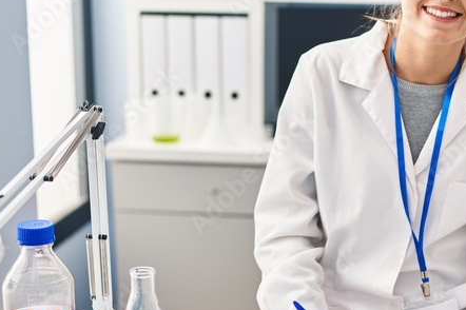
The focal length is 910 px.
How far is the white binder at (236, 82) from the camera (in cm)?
285.7
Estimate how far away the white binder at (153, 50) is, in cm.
287.9
